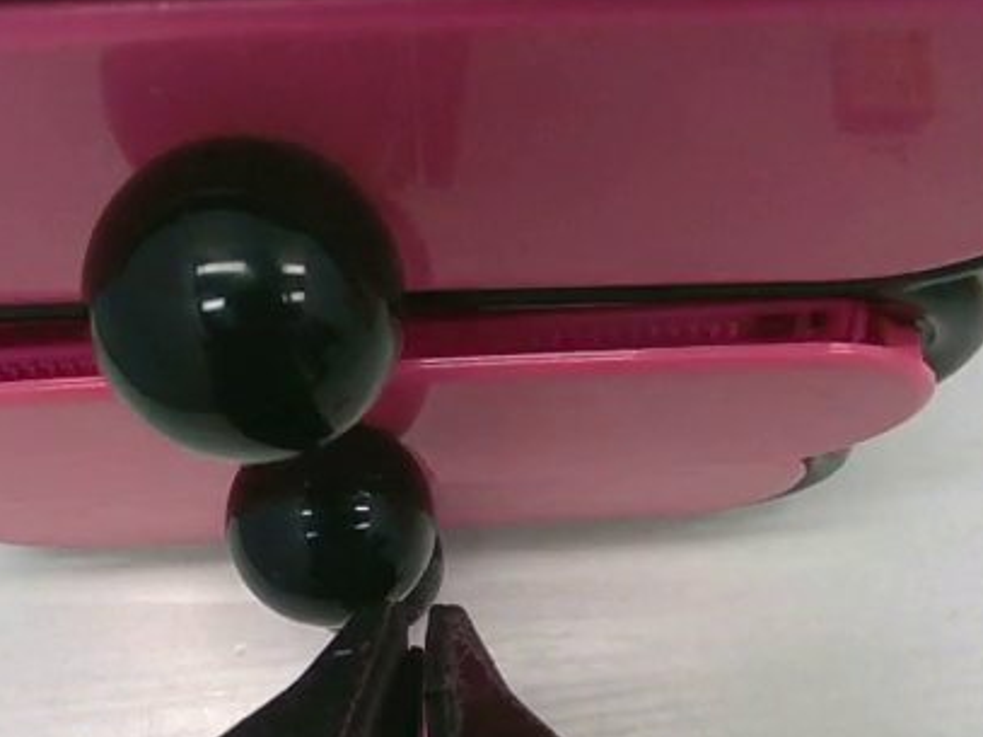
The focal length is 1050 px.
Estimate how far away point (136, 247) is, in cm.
9.2
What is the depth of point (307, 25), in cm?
8.2
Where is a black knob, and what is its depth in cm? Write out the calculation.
Pixel: (327, 515)
Edges: (238, 565), (427, 499)
Size in pixels = √((427 − 238)² + (565 − 499)²) = 200 px
True size ≈ 3.0 cm
Distance = focal length × true size ÷ size in pixels = 1050 × 3.0 ÷ 200 = 15.8 cm
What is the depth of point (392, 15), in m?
0.081
